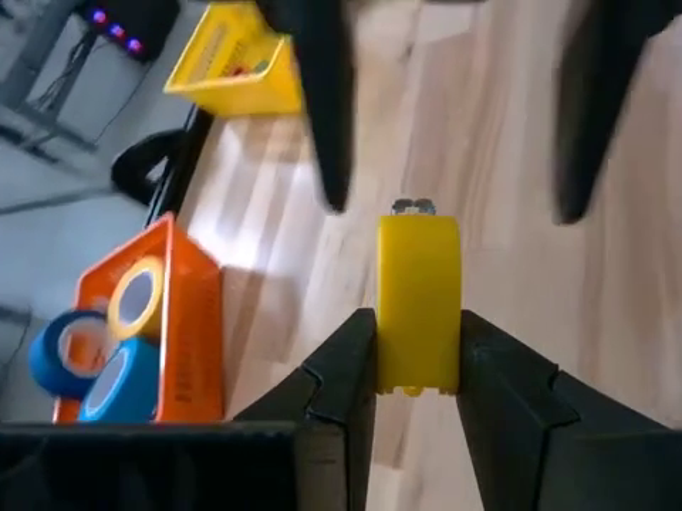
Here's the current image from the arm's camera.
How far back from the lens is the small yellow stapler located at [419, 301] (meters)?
Somewhere near 0.09 m.
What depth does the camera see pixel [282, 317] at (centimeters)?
That's 31 cm.
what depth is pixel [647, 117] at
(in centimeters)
Roughly 22 cm from the viewpoint.
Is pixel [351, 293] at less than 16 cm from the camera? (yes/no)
no
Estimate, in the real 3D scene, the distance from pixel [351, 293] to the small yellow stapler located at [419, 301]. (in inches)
Estimated: 8 in.
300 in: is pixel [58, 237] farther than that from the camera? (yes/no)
no
